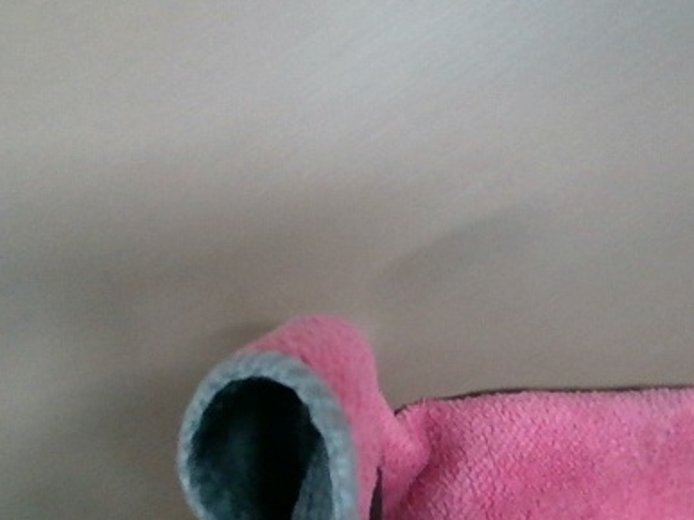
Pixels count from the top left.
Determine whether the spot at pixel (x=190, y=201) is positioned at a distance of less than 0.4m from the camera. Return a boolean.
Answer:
true
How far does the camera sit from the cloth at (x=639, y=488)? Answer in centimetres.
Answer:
17.3cm
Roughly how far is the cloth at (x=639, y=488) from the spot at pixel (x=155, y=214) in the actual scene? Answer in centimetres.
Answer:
13.7cm
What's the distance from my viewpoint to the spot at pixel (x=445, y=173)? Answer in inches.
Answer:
6.6in
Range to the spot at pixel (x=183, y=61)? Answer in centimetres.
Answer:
15.7cm
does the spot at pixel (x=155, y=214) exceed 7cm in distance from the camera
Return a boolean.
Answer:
true
